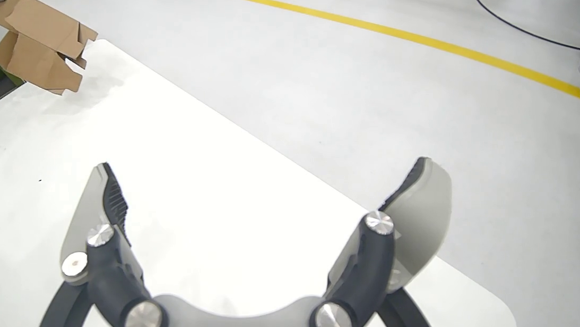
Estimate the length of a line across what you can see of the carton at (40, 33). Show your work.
Physical span ≈ 15.4 cm
Edge pixels: (18, 77), (53, 8)
Apparent span = √((53 − 18)² + (77 − 8)²) = 77 px
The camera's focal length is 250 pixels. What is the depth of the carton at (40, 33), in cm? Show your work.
Distance from the camera = focal length × physical span ÷ apparent span = 250 × 15.4 ÷ 77 = 50.0 cm
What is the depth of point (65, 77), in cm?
49.4
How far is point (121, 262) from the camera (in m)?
0.078
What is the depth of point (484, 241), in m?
0.795
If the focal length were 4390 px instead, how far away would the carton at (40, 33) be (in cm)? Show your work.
Distance from the camera = focal length × physical span ÷ apparent span = 4390 × 15.4 ÷ 77 = 878.0 cm
